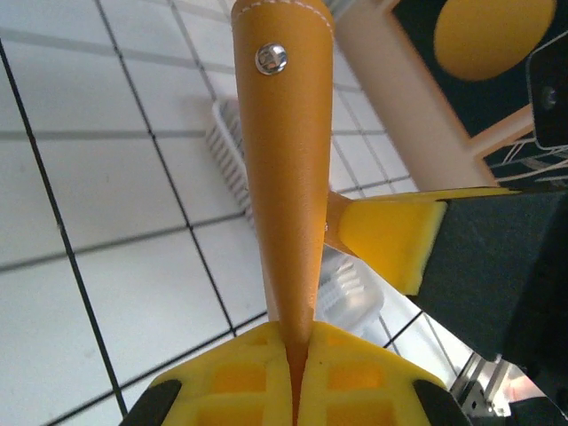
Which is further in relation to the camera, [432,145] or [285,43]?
[432,145]

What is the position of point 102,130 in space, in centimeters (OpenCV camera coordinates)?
(-15.9, -7.4, 30.7)

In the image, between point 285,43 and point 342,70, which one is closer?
point 285,43

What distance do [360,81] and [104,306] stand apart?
69.2cm

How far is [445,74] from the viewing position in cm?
65.5

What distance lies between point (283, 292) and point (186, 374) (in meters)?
0.025

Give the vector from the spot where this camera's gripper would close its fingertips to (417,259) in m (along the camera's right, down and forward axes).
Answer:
(0.043, -0.020, 0.021)

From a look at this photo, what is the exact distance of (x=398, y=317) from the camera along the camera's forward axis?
1.501 feet

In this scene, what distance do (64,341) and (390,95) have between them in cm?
70.3

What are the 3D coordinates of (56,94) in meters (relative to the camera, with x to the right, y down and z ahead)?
(-0.192, -0.103, 0.295)

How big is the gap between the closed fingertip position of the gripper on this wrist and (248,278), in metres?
0.246

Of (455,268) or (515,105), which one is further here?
(515,105)

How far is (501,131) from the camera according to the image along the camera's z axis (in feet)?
2.003

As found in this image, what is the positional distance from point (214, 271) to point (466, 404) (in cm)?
38.3

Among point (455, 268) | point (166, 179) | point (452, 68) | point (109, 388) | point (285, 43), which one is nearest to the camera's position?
point (285, 43)

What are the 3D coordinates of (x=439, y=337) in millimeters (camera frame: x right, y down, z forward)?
(224, 175, 496)

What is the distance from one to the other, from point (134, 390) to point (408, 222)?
0.220m

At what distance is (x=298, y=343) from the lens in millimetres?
77

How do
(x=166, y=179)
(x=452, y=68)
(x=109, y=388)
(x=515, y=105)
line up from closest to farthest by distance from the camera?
(x=109, y=388), (x=166, y=179), (x=515, y=105), (x=452, y=68)

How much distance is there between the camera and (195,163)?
357 mm

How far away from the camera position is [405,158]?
0.706 metres

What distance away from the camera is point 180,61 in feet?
1.343

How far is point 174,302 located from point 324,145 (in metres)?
0.239

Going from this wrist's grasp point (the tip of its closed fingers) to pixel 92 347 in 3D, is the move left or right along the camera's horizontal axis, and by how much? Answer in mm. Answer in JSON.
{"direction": "left", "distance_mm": 129}

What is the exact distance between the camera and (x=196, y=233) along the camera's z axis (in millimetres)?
322

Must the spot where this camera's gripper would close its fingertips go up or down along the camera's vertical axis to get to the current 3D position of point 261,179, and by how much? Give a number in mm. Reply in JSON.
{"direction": "up", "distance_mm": 42}

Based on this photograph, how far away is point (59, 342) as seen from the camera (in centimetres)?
22.3
